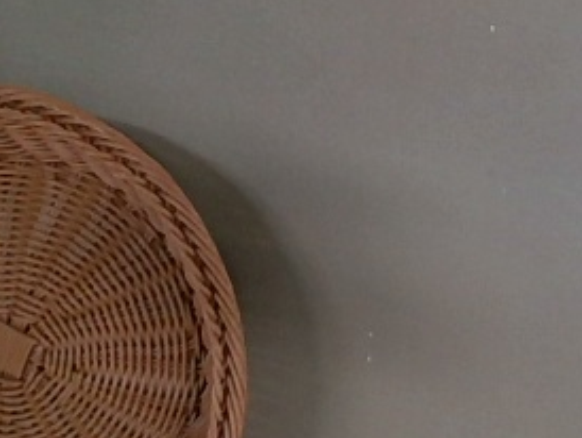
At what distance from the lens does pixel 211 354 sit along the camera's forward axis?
425mm

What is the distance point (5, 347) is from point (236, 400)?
0.15m

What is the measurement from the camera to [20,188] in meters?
0.49

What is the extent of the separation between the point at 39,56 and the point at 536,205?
294mm

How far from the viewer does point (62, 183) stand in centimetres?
48.0

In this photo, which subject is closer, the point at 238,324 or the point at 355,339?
the point at 238,324

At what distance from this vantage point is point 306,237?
0.47 metres

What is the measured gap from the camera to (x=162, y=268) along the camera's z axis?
472 millimetres

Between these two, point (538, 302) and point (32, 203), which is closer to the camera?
point (538, 302)

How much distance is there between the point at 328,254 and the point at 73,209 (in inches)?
5.60

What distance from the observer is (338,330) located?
0.47 metres

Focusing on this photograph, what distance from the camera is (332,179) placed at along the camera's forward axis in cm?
46.3

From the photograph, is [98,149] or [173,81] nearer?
[98,149]

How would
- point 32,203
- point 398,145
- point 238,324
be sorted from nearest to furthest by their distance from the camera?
point 238,324 < point 398,145 < point 32,203

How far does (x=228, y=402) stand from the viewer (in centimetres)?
42.7

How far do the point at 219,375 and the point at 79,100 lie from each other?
0.595ft

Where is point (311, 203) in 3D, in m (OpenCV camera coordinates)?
(0.012, -0.009, 0.467)

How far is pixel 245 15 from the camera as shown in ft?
1.53

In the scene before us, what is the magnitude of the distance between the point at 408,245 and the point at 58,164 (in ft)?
0.66

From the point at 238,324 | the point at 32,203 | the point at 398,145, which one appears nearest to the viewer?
the point at 238,324

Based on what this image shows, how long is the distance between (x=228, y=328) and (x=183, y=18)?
178mm

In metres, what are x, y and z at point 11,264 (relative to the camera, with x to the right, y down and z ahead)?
(-0.152, 0.025, 0.488)

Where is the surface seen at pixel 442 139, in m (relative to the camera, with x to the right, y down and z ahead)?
(0.084, -0.044, 0.447)
